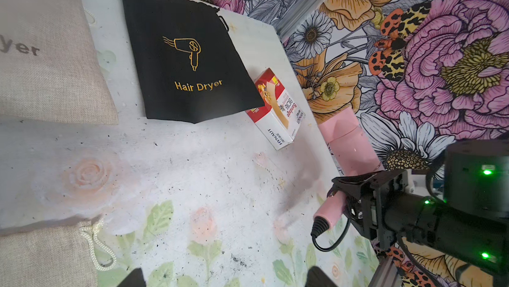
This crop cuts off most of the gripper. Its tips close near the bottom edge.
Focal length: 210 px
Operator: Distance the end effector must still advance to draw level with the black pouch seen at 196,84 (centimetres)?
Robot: 32.7 centimetres
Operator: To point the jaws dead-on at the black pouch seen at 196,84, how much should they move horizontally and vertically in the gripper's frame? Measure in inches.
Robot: left by 2.2 inches; up by 1.5 inches
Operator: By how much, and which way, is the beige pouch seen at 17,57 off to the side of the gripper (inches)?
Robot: left by 7.1 inches
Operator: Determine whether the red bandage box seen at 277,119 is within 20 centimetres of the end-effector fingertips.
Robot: no
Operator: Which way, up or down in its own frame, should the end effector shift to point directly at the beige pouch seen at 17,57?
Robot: up
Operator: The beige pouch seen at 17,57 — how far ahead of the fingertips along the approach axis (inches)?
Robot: 5.2 inches
